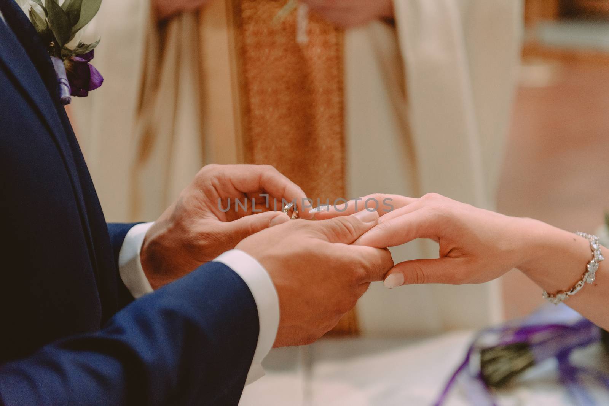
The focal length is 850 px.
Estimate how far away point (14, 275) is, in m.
0.567
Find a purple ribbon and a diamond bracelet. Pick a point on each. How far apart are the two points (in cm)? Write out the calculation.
Purple ribbon: pixel (62, 81), depth ≈ 61.3 cm
Diamond bracelet: pixel (586, 276), depth ≈ 72.0 cm
Gap across the image ≈ 43.8 cm
Depth gap = 72.0 − 61.3 = 10.7 cm
Total distance = √(gap across the image² + depth gap²) = √(43.8² + 10.7²) = 45.1 cm
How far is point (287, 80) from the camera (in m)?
0.689
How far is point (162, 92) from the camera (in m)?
0.672
